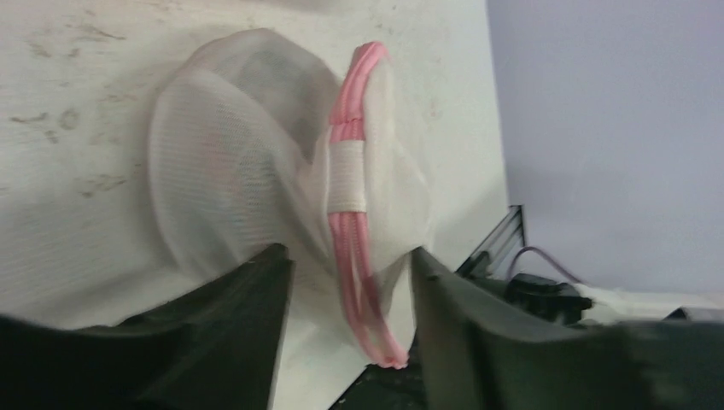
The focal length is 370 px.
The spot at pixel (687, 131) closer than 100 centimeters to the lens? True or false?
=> true
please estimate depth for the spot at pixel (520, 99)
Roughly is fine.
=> The camera is 68 centimeters from the spot at pixel (520, 99).
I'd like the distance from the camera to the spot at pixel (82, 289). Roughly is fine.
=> I'd say 18 centimeters.
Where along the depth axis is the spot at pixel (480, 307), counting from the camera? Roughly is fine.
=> Depth: 8 centimeters.
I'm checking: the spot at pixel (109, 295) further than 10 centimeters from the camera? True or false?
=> true
